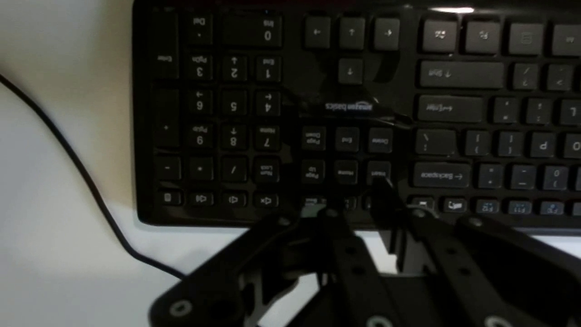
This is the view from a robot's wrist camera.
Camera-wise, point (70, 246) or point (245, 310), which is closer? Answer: point (245, 310)
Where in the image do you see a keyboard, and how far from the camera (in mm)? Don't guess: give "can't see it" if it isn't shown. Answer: (350, 107), 189 mm
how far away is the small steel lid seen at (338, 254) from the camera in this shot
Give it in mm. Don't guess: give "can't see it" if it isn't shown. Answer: can't see it
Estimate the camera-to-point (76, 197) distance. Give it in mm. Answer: 218
